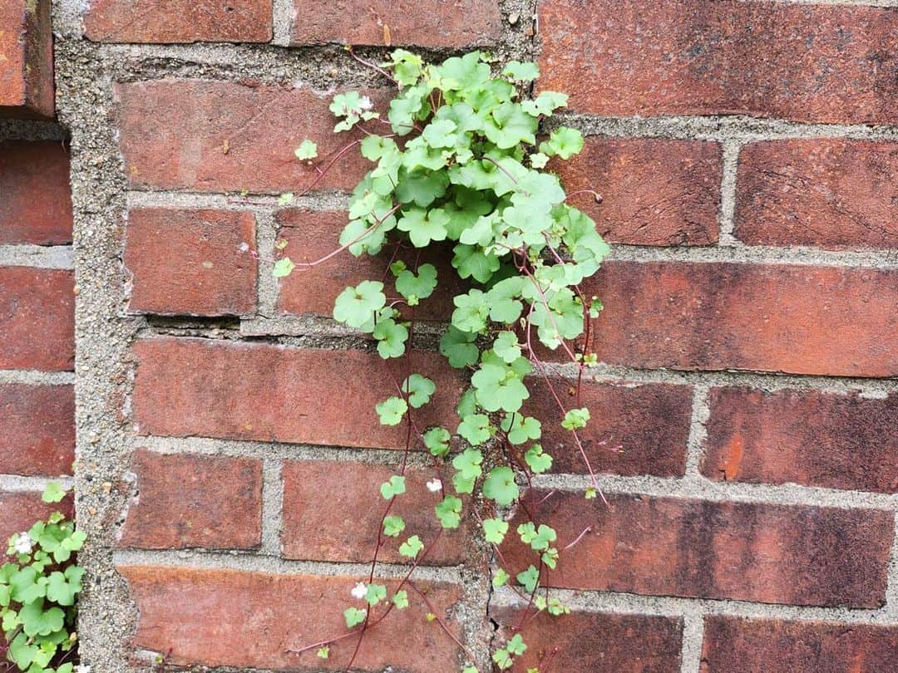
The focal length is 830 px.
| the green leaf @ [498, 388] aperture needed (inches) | 1 |
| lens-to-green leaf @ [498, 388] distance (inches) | 17 |
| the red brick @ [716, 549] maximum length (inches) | 9 |
